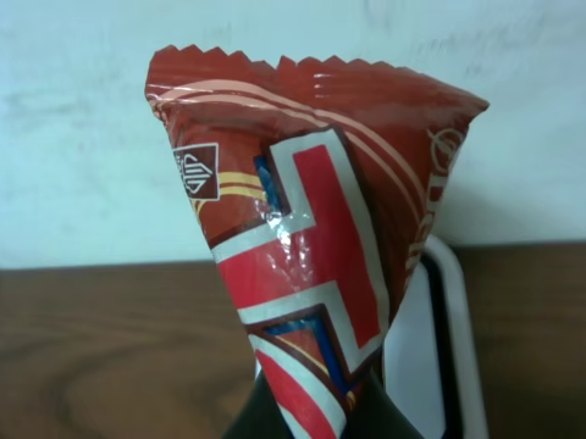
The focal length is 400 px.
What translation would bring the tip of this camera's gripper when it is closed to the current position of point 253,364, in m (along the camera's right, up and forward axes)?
(-0.027, -0.054, 0.149)

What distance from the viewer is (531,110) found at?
18.8 centimetres

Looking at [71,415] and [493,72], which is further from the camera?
[71,415]

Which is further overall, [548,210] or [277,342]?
[548,210]

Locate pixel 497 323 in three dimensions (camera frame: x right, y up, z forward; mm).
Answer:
(117, -60, 222)

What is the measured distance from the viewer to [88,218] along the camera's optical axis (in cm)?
31.2

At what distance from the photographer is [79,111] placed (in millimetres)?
242

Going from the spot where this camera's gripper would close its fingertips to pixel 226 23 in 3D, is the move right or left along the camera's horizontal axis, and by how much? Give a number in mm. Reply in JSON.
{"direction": "left", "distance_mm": 34}

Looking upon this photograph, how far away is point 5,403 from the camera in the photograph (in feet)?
0.882

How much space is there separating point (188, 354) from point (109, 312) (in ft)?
0.269

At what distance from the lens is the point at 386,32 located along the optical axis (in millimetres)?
178

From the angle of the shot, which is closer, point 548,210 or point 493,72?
point 493,72

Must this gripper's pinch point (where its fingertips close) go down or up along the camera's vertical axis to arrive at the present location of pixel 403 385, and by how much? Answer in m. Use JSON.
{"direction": "down", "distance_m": 0.025}

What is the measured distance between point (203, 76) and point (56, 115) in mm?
221

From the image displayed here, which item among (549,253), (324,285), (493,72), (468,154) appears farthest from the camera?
(549,253)

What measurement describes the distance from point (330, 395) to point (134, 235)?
11.32 inches

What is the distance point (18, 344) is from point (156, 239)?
126mm

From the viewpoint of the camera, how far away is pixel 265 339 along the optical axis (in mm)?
63

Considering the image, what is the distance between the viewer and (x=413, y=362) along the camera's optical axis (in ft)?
0.464

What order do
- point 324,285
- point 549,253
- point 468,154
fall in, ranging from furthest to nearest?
1. point 549,253
2. point 468,154
3. point 324,285

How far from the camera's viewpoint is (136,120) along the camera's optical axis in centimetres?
23.9

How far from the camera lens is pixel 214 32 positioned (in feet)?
0.629

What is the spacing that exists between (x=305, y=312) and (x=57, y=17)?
218 millimetres

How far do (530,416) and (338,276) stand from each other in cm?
18.9

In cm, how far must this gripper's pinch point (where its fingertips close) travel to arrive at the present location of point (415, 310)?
6.9

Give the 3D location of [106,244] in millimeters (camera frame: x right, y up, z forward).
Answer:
(-152, -21, 328)

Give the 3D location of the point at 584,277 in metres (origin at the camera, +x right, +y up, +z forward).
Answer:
(0.173, -0.035, 0.228)
